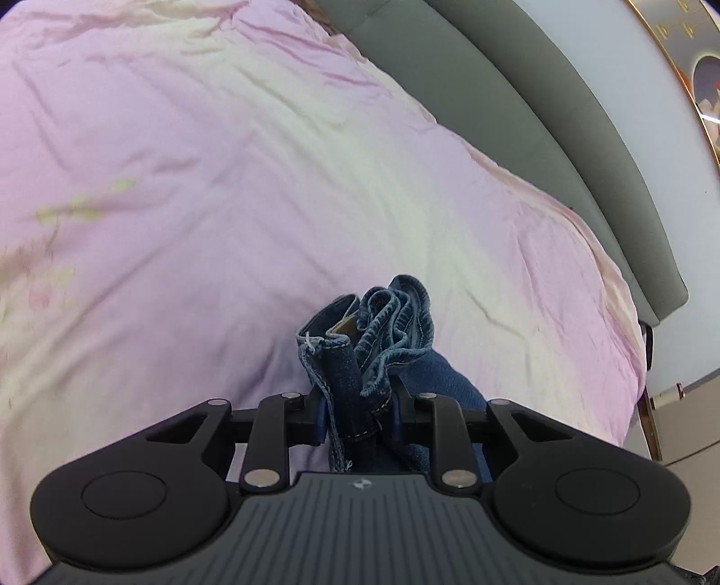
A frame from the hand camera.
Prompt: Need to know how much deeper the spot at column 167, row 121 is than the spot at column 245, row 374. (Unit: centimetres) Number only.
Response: 3.3

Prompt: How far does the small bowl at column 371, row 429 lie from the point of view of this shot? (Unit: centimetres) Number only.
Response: not in frame

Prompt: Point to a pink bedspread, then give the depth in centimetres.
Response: column 202, row 180, 23.9 cm

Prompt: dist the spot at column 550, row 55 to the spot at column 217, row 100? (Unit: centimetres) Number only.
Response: 100.3

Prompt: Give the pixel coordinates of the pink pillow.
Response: no pink pillow in view

